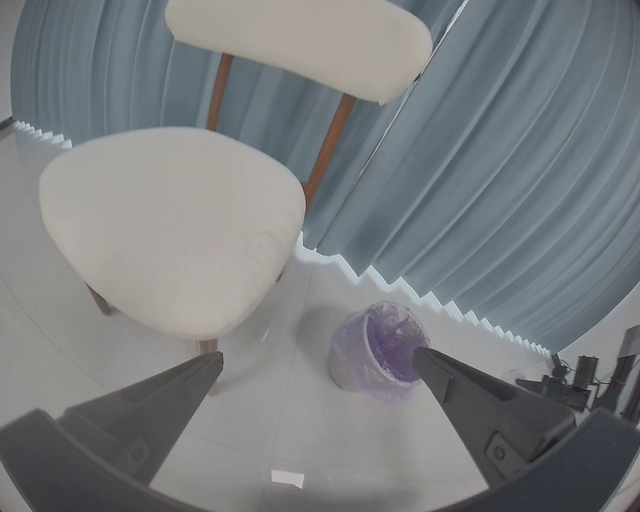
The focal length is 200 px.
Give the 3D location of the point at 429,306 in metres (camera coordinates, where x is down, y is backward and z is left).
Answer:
(0.280, -1.029, -0.600)

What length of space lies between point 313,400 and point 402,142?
814mm

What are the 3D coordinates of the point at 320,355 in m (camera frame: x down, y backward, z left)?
(0.319, -0.613, -0.002)

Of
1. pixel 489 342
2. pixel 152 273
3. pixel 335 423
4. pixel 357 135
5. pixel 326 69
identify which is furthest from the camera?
pixel 489 342

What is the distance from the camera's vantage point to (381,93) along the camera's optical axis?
0.235 meters

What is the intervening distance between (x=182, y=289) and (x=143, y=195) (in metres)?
0.141

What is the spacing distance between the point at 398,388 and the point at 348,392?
0.752ft

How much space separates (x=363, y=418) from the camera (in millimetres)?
520

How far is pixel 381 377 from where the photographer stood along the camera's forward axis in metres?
0.393

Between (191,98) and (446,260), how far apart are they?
1.244 m

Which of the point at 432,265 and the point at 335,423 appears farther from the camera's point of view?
the point at 432,265

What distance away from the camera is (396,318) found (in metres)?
0.549

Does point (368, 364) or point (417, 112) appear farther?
point (417, 112)

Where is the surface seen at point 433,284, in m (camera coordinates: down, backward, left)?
(0.143, -0.925, -0.558)

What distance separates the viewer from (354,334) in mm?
457

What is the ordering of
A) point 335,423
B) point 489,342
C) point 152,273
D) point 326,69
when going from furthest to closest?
1. point 489,342
2. point 335,423
3. point 326,69
4. point 152,273

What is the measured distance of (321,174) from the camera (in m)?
0.443

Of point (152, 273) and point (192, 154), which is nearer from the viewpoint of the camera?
point (152, 273)

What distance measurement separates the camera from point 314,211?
794 millimetres

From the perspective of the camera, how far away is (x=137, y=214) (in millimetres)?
167

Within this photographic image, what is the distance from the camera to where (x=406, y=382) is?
0.396 metres

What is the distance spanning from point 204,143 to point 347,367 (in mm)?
574

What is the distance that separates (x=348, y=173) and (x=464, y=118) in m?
0.414
